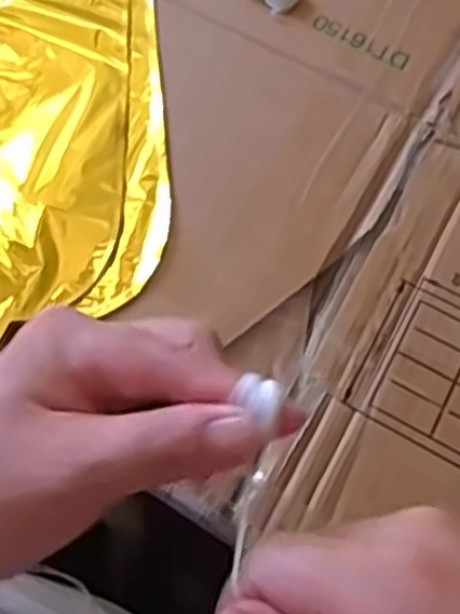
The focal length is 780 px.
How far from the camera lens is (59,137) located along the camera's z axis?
43.6 centimetres

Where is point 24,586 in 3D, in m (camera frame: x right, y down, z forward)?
(-0.128, 0.172, 0.515)

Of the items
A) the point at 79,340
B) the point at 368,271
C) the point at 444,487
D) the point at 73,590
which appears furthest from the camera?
the point at 73,590

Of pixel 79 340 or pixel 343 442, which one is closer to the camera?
pixel 79 340

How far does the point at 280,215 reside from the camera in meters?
0.42

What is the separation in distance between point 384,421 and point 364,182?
132mm

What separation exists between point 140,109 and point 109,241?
0.09 meters

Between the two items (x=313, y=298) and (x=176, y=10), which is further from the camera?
(x=176, y=10)

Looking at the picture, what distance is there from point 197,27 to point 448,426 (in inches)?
11.00

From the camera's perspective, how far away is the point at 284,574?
219 mm

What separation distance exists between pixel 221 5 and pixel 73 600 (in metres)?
0.39

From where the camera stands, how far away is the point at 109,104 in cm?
44.6

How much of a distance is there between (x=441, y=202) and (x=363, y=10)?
14.6 centimetres

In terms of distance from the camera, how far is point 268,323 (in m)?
0.40

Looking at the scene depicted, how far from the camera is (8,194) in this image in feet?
1.39

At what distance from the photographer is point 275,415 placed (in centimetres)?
23.5

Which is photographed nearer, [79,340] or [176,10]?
[79,340]

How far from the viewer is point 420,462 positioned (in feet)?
1.24

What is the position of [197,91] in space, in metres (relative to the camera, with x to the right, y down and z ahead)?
(-0.020, -0.129, 0.452)

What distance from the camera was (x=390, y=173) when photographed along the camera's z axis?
432 millimetres

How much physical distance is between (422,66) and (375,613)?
350 mm

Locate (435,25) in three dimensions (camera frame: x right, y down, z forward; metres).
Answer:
(0.131, -0.179, 0.474)

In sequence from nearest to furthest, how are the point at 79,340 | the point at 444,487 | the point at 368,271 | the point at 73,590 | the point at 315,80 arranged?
the point at 79,340 < the point at 444,487 < the point at 368,271 < the point at 315,80 < the point at 73,590
